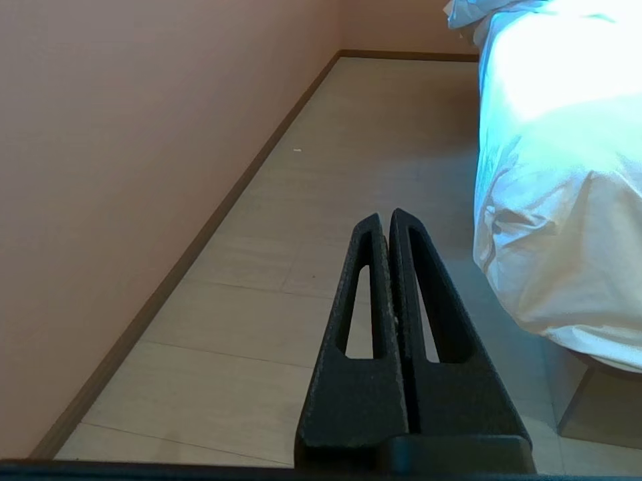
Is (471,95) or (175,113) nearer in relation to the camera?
(175,113)

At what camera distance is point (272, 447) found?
2.537 ft

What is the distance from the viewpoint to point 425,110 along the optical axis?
1.958m

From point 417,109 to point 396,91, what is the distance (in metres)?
0.252

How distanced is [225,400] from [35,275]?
397 millimetres

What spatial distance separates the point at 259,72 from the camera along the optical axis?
1.514 m

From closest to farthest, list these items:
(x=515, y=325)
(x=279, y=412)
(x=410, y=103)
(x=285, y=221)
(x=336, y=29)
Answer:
(x=279, y=412) → (x=515, y=325) → (x=285, y=221) → (x=410, y=103) → (x=336, y=29)

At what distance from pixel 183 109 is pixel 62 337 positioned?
59.1 cm

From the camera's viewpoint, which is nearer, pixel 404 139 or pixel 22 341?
pixel 22 341

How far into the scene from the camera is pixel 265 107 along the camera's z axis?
1.581 m

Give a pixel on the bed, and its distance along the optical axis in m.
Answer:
(629,414), 0.656 m

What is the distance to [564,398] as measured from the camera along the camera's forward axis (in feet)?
2.342

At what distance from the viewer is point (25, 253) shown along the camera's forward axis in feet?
2.321

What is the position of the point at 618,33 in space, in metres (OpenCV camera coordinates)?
(0.492, -0.342, 0.684)

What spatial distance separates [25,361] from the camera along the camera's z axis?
0.725 metres

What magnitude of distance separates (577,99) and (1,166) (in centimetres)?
78.4

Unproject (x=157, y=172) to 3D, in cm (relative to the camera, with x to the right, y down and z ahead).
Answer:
(-36.9, -15.7, 101.8)

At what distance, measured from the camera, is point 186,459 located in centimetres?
76.9
